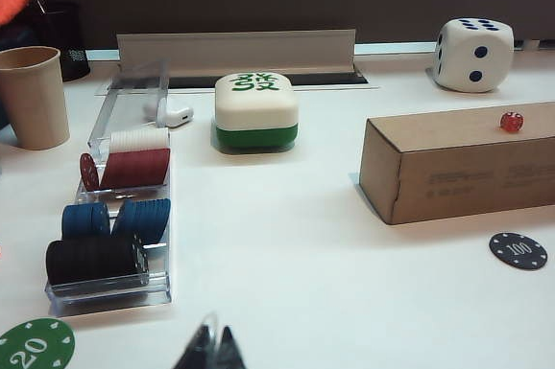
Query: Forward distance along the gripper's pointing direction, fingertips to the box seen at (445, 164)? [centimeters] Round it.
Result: 23 cm
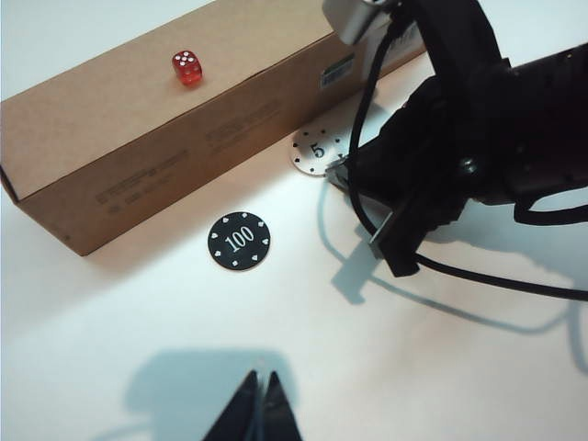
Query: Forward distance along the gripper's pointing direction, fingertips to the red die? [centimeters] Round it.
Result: 16 cm
